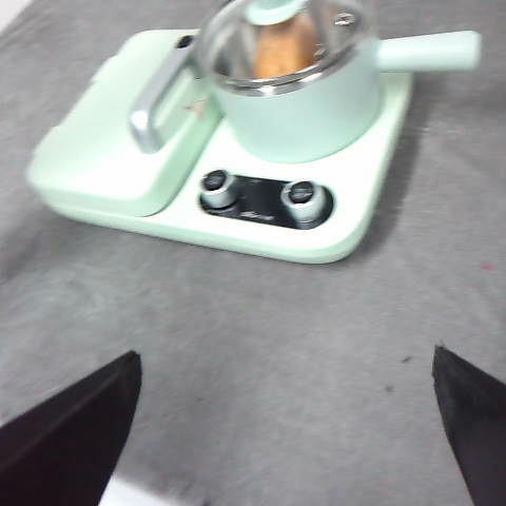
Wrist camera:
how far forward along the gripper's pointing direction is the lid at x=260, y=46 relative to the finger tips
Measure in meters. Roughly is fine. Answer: 0.35 meters
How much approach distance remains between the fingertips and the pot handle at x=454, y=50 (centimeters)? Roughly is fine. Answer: 31 centimeters
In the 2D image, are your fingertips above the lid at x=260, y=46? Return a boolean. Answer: False
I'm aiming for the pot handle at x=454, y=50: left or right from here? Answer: Right
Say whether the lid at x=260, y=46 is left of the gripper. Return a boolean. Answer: True
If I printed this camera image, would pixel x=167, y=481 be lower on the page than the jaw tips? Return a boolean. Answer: True
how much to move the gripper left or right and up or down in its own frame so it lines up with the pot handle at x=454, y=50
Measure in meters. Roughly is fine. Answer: Right 0.13 meters, then up 0.08 meters
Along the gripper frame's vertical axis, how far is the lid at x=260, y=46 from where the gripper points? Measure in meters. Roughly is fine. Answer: Up 0.09 meters
